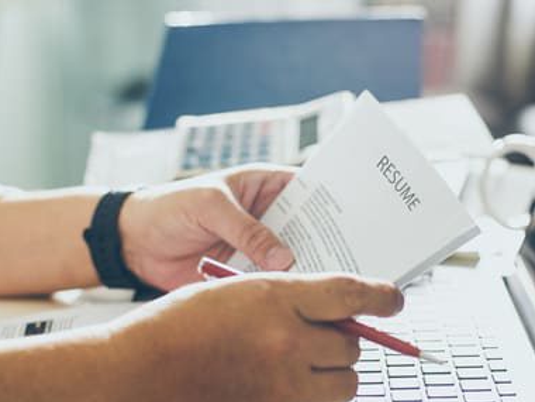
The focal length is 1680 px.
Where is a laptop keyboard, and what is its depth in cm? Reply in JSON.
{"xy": [430, 381], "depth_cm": 89.2}
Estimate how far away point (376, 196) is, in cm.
89.0
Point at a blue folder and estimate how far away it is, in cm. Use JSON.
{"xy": [283, 62], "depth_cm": 144.1}
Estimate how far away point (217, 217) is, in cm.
97.3
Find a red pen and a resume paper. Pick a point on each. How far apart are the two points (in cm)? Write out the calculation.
Red pen: pixel (342, 325), depth ≈ 81.9 cm
Resume paper: pixel (368, 205), depth ≈ 89.3 cm
Gap across the image ≈ 6.3 cm
Depth gap = 89.3 - 81.9 = 7.4 cm
Straight-line distance = √(gap across the image² + depth gap²) = √(6.3² + 7.4²) = 9.7 cm
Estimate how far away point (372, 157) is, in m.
0.90
